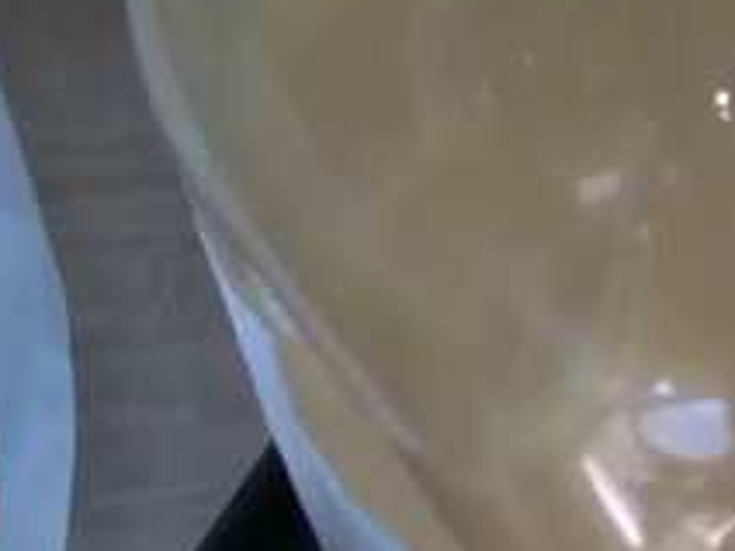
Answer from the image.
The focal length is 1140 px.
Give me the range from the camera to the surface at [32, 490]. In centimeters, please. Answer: Its depth is about 18.0 cm.
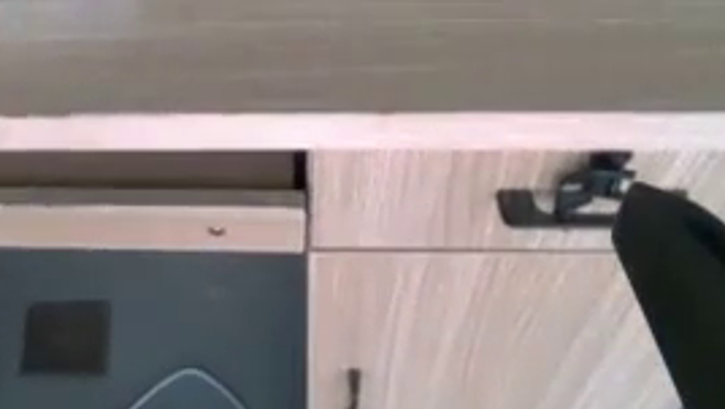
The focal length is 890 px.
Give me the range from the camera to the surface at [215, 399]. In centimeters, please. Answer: Its depth is about 103.9 cm.
